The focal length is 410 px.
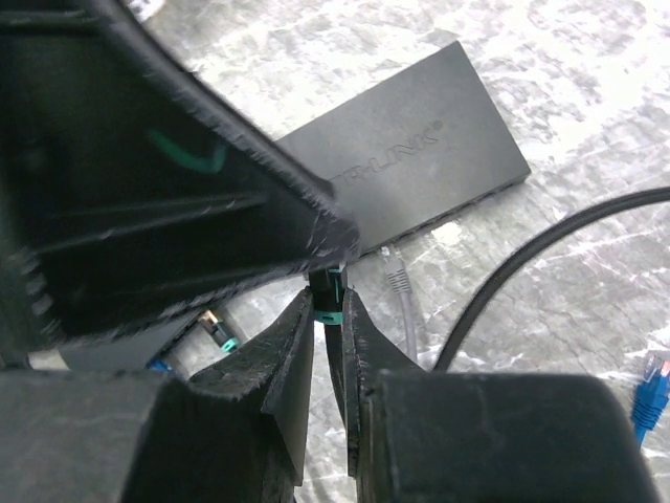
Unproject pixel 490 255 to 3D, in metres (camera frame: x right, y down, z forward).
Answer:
(0.098, 0.004, 0.273)

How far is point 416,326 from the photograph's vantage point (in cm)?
28.1

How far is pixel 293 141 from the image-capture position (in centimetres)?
28.8

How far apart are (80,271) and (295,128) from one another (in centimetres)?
25.0

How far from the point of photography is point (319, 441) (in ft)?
0.953

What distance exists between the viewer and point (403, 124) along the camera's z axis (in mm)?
270

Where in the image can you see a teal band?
(329, 316)

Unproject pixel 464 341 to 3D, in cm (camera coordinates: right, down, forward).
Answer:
(8.0, 6.0, 27.2)

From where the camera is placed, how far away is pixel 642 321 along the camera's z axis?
0.248 metres

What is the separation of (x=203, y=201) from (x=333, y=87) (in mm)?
240

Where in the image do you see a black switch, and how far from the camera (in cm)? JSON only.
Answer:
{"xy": [408, 173], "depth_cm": 26.6}

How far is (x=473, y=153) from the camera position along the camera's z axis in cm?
25.7

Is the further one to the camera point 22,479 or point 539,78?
point 539,78

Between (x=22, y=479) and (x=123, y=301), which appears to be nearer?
(x=22, y=479)

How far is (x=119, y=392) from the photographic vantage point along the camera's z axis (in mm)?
33

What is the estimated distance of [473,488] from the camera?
0.029 meters

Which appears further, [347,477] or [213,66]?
[213,66]

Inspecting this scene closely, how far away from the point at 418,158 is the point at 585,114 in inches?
4.46

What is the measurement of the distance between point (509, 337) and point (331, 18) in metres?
0.268
